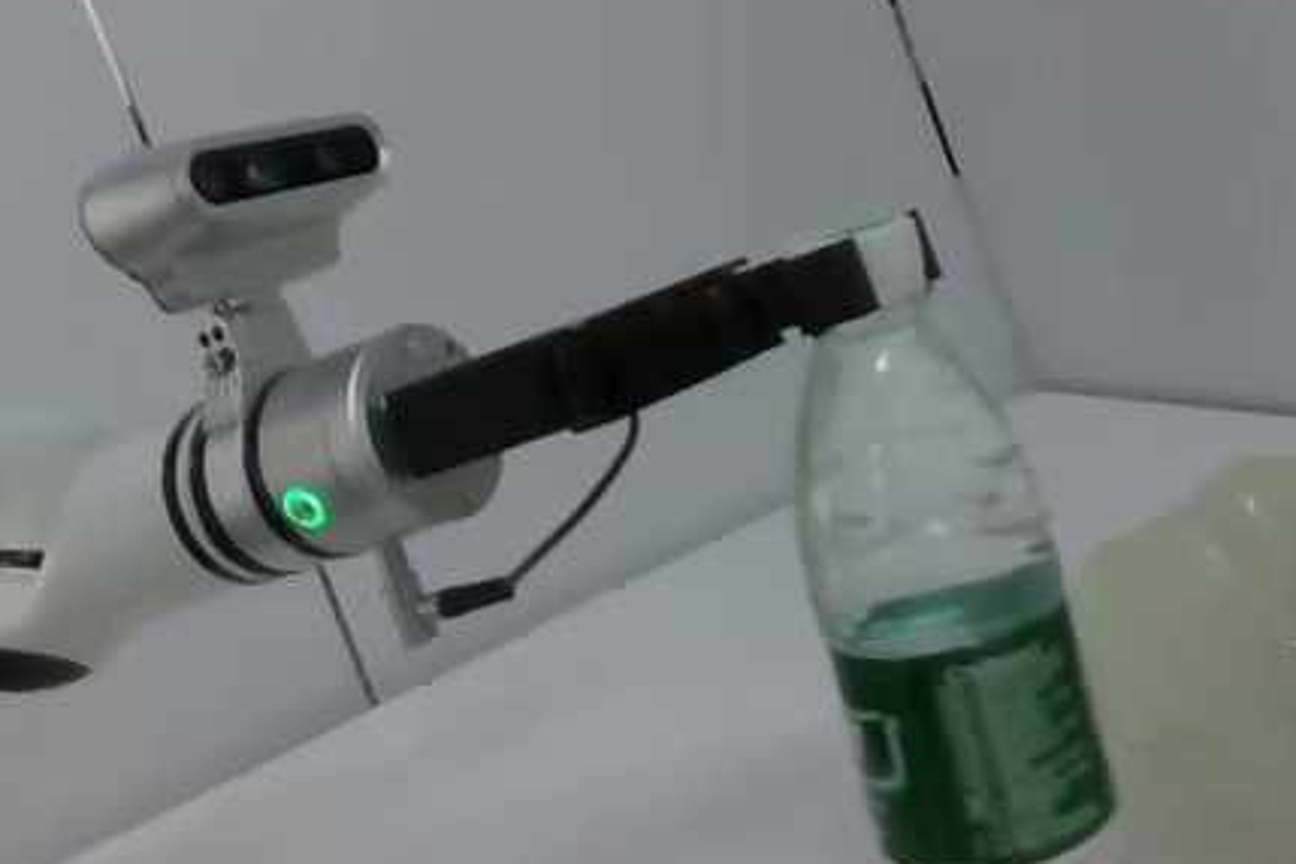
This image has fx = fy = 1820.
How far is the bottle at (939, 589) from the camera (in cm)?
42.1
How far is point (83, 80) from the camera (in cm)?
91.8
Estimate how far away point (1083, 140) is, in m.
0.907
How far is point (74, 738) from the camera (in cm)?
90.8
